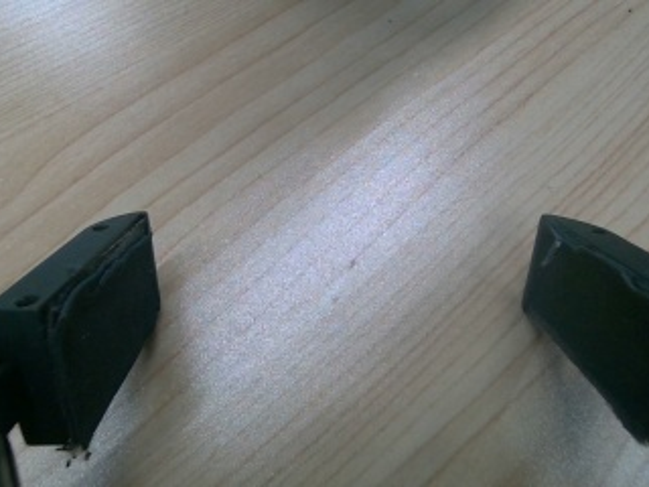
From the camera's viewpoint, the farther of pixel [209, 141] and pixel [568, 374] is pixel [209, 141].
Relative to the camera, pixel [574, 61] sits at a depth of 13.6 cm.
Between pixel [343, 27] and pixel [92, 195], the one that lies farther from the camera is pixel [343, 27].
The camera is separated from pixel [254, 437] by 8.9 cm.
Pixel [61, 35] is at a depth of 13.3 cm.
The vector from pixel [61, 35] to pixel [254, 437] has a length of 13.1 cm.
